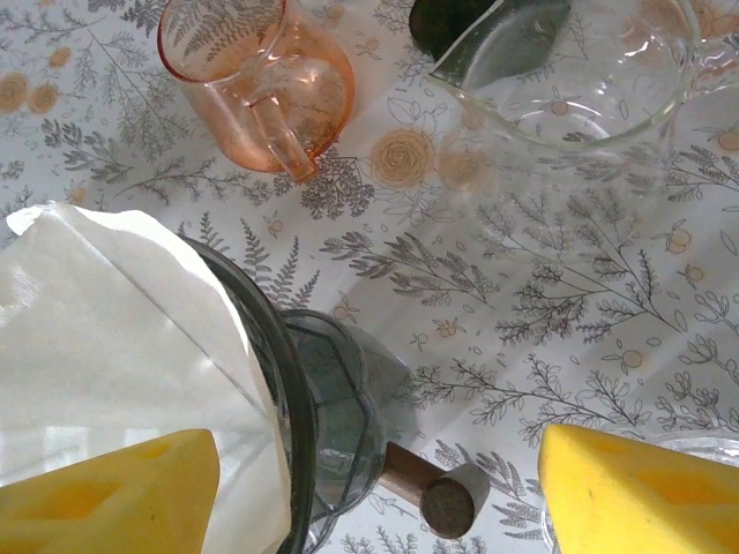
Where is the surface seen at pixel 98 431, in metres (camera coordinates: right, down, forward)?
(-0.069, 0.039, 0.113)

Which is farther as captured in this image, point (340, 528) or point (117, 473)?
point (340, 528)

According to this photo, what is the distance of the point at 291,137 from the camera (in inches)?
8.95

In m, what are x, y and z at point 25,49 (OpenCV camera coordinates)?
(-0.307, -0.201, 0.395)

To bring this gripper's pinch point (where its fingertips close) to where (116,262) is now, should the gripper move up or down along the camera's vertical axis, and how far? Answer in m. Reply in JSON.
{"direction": "up", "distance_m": 0.039}

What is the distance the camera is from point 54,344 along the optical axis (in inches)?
4.20

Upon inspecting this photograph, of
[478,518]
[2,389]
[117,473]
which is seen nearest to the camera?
[117,473]

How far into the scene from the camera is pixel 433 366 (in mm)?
254

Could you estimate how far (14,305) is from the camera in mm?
103

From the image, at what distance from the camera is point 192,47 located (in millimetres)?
263

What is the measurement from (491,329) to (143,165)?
27.6cm

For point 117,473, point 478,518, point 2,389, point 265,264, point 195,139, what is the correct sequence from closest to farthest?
1. point 117,473
2. point 2,389
3. point 478,518
4. point 265,264
5. point 195,139

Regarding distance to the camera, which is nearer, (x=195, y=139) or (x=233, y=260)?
(x=233, y=260)

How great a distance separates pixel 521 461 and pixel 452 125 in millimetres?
198

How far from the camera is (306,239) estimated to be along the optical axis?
289 mm

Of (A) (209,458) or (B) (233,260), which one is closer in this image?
(A) (209,458)

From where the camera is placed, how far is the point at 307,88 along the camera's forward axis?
310 millimetres

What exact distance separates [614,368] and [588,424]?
0.032 metres

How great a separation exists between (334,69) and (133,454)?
0.949 ft

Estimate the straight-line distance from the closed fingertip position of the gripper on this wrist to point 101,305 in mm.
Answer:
71

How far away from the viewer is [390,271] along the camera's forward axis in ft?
0.889

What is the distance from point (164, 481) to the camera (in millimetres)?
72

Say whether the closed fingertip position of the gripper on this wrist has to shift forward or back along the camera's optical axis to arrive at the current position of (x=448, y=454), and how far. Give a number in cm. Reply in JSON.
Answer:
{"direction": "forward", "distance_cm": 14.9}

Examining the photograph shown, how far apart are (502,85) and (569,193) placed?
0.265 ft

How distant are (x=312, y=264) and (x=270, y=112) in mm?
95

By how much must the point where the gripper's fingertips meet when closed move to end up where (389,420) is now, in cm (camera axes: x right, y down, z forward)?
(0.8, 4.5, 16.0)

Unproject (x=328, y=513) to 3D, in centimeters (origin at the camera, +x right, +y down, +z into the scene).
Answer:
(-1.6, 8.3, 15.7)
